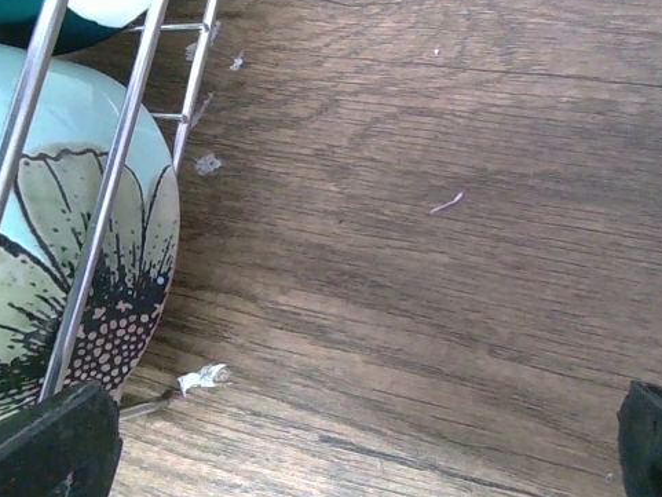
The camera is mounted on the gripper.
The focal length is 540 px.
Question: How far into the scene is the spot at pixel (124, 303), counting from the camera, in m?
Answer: The spot at pixel (124, 303) sits about 0.129 m away.

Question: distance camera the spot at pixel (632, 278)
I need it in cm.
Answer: I'd estimate 13.2 cm.

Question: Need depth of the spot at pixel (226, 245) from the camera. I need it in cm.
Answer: Roughly 16.8 cm from the viewpoint.

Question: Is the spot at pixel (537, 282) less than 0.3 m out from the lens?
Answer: yes

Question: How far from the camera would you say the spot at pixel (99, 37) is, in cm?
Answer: 16.5 cm.

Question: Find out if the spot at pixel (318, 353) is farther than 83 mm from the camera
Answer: yes

